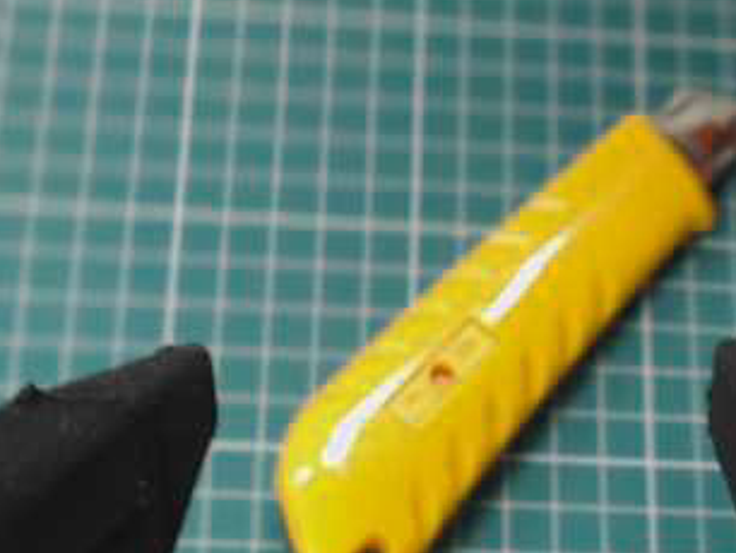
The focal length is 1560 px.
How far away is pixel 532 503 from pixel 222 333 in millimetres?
69

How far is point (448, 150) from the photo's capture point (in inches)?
12.73

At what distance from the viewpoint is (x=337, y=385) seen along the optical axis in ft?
0.957

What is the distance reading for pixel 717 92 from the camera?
33.0 centimetres

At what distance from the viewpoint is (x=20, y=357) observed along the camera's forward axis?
0.996 ft

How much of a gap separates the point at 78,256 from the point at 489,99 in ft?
0.296

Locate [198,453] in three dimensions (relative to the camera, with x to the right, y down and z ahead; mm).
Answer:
(-15, 16, 139)

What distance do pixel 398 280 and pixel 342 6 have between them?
0.204 feet

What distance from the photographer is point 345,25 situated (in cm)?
33.1

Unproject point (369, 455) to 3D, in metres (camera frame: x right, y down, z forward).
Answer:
(0.000, 0.032, 0.281)

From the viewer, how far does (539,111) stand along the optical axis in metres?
0.327

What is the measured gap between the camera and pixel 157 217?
1.033 feet

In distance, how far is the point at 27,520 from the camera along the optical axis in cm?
9.5

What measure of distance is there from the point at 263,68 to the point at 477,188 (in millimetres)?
51

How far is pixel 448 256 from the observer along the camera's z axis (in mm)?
315

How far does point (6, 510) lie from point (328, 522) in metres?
0.182

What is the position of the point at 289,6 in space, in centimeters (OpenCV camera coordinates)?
(-1.6, -5.7, 33.2)

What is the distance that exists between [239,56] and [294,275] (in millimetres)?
49
